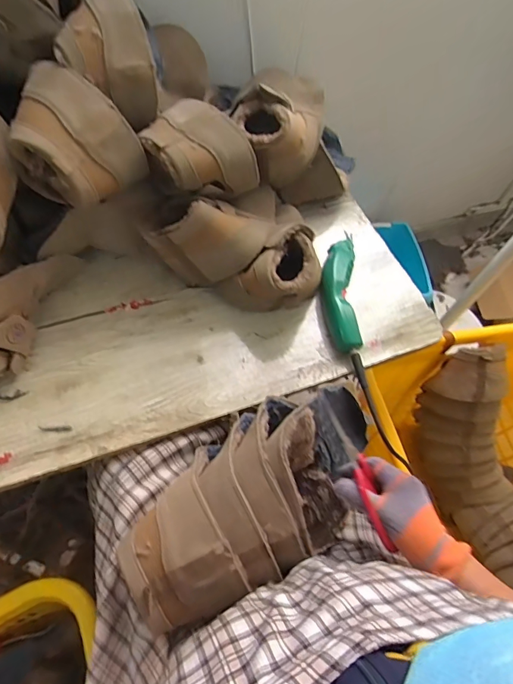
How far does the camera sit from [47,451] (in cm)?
50.8

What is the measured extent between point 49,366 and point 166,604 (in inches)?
13.45

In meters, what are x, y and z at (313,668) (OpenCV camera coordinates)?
(0.033, 0.186, 0.231)

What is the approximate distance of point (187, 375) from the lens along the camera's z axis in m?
0.577

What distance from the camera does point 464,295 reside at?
3.970 ft

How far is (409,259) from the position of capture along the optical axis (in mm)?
1203

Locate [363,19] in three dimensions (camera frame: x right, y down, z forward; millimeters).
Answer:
(323, -970, 1224)

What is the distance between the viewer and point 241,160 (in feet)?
1.777

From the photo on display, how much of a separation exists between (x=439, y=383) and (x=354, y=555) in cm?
54.2

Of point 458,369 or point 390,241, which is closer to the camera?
point 458,369

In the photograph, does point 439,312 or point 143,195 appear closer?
point 143,195

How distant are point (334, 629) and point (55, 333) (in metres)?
0.513

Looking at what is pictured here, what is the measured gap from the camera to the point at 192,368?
1.915ft

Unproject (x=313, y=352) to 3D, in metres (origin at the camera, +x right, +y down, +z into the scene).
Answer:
(0.086, 0.016, 0.617)

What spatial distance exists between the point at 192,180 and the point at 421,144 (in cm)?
98.7

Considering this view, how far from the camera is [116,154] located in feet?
1.607

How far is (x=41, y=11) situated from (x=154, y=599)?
26.85 inches

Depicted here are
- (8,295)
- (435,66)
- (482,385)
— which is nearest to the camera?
(8,295)

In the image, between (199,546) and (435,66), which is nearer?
(199,546)

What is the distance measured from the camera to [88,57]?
47.3 cm

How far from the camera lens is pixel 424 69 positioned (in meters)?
1.117

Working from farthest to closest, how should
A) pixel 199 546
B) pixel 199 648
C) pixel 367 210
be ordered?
pixel 367 210 > pixel 199 546 > pixel 199 648

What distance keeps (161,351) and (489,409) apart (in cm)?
67.2
